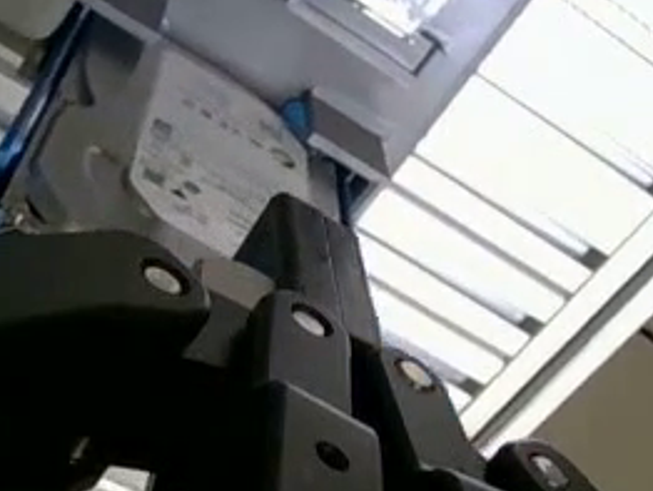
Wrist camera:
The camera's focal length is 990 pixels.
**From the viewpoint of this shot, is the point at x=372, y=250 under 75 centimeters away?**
yes

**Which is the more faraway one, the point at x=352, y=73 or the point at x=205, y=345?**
the point at x=352, y=73

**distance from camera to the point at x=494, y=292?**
42.3 centimeters

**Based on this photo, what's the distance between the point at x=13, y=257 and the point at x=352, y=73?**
27.2 centimeters

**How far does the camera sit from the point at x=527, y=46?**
36.7 centimeters

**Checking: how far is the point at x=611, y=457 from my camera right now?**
154.2 centimeters

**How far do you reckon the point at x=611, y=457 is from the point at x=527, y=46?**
129.4 centimeters

